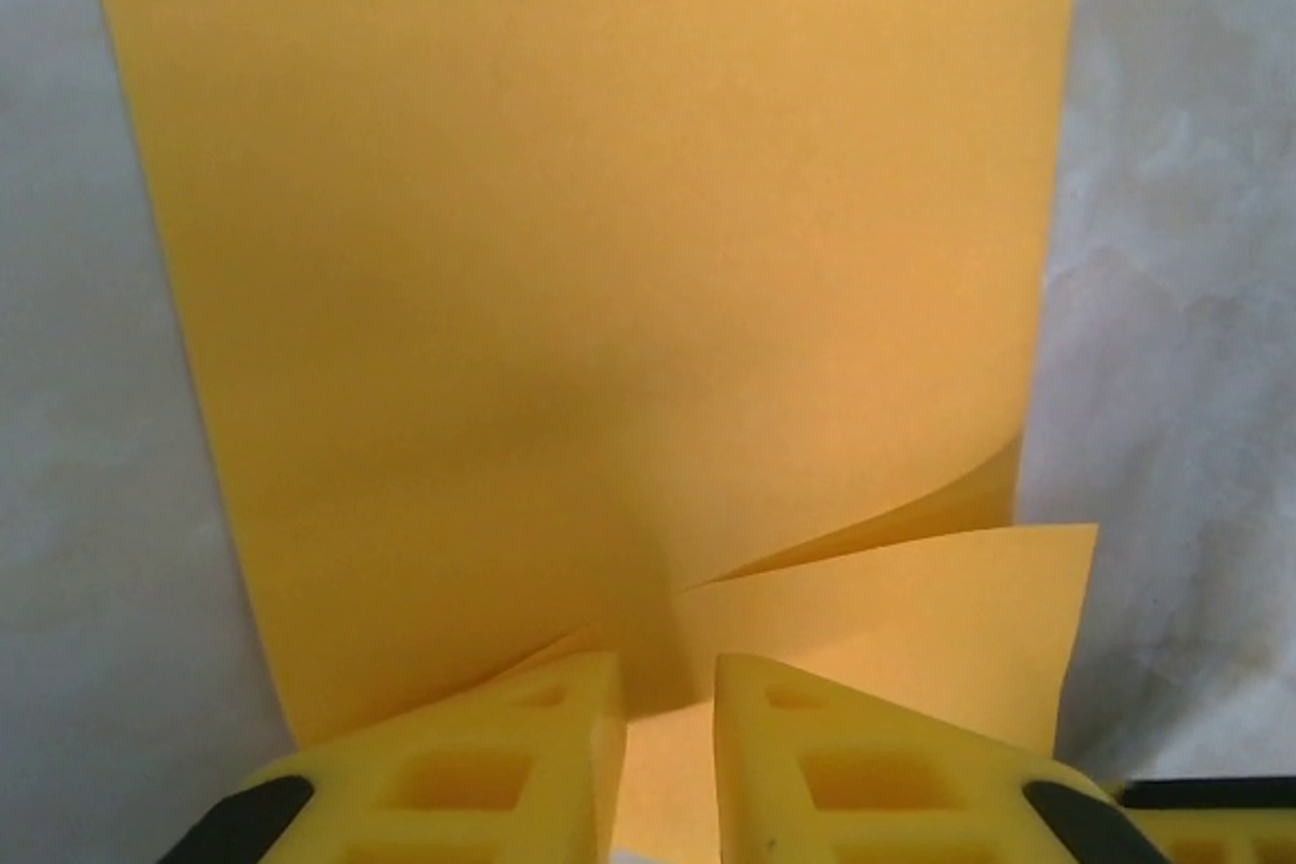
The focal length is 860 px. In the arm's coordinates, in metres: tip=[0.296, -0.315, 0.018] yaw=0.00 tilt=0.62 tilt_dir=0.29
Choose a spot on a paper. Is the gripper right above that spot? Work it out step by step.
Paper: at (598, 187)
Spot straight below the gripper: (653, 680)
Offset right in the picture: about -0.005 m
Offset up in the picture: about 0.055 m
Picture right, in the arm's axes = (cos(yaw), sin(yaw)) = (cos(0.00), sin(0.00)) = (1.000, 0.000)
Picture up, in the arm's axes = (-sin(yaw), cos(yaw)) = (0.000, 1.000)
Move = offset right * picture right + offset up * picture up = -0.005 * (1.000, 0.000) + 0.055 * (0.000, 1.000) = (-0.005, 0.055) m
Goal = tip + move = (0.296, -0.315) + (-0.005, 0.055) = (0.291, -0.260) m
Distance to move = sqrt((-0.005)^2 + 0.055^2) = 0.055 m
Lined up (within 0.02 m)? 0.055 >= 0.02, so no
